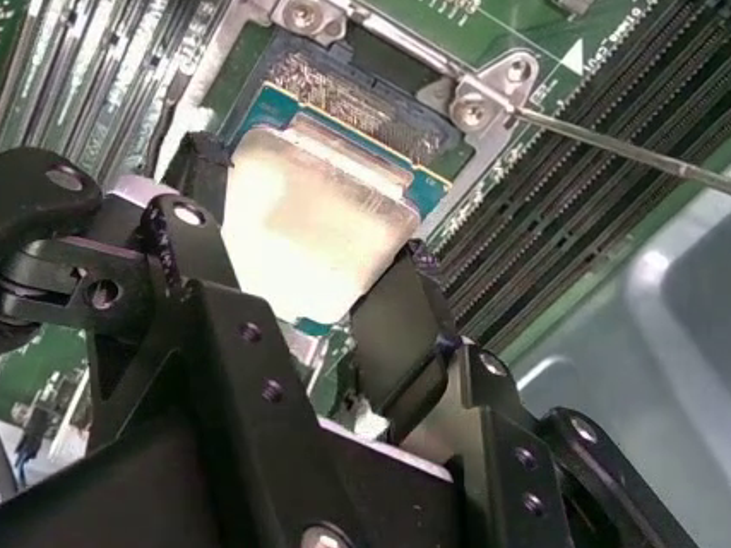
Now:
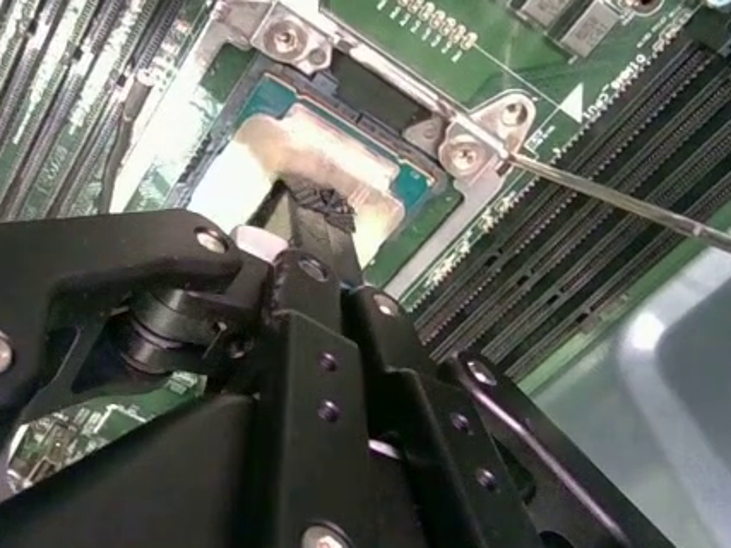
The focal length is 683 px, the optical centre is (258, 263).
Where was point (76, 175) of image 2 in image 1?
[117, 150]
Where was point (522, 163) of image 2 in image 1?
[528, 117]
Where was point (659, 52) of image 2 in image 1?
[654, 5]
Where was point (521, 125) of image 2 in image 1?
[525, 81]
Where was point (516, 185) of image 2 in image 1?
[523, 137]
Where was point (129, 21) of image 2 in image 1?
[159, 6]
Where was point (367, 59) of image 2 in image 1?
[379, 28]
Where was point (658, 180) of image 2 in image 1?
[657, 125]
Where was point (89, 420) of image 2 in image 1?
hidden
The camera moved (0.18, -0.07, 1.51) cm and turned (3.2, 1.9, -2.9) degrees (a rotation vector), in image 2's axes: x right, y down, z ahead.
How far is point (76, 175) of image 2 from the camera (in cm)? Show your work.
Match in image 1: (117, 150)
Lens distortion: small
Corrected for the turn = (117, 150) rotated by (-3.2, -1.9, 2.9) degrees = (99, 181)
Parallax in x = 99 - 76 = 23 px
Pixels from centre = 99 - 258 = -159 px
Depth = (focal length * move right - pixels from centre * move ahead) / parallax = (683 * 0.18 - (-159) * 1.51) / 23 = (122.94 - (-240.09)) / 23 = 363.03 / 23 = 15.8 cm
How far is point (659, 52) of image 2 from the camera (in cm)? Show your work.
Match in image 1: (654, 5)
Lens distortion: small
Corrected for the turn = (654, 5) rotated by (-3.2, -1.9, 2.9) degrees = (629, 71)
Parallax in x = 629 - 659 = -30 px
Pixels from centre = 629 - 258 = 371 px
Depth = (focal length * move right - pixels from centre * move ahead) / parallax = (683 * 0.18 - 371 * 1.51) / (-30) = (122.94 - 560.21) / (-30) = -437.27 / (-30) = 14.6 cm
